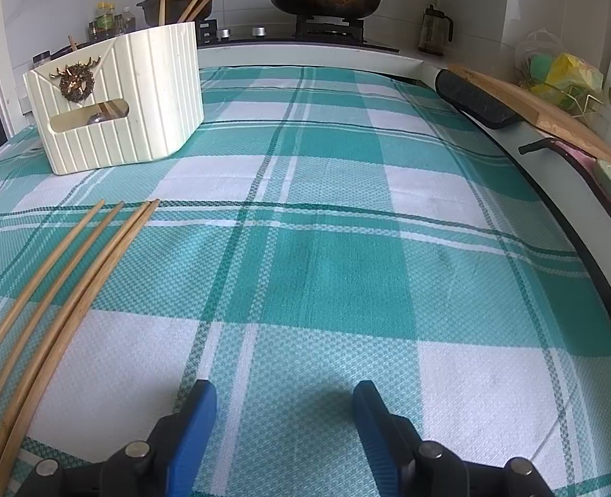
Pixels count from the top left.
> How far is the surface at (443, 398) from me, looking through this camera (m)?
It's roughly 0.116 m from the lens.
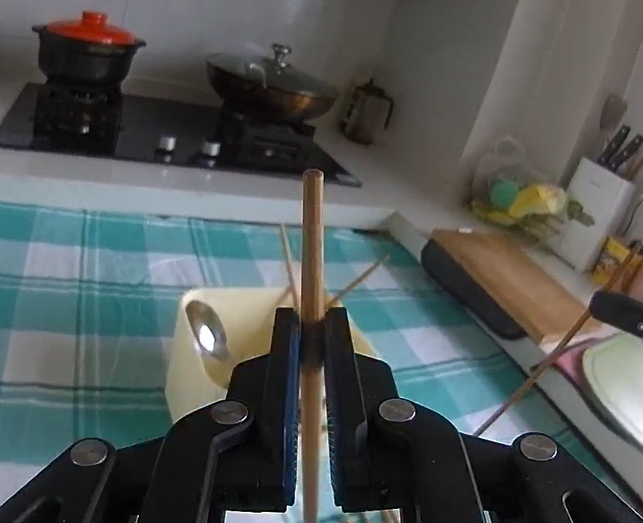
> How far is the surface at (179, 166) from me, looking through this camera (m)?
It's roughly 0.781 m from the lens.
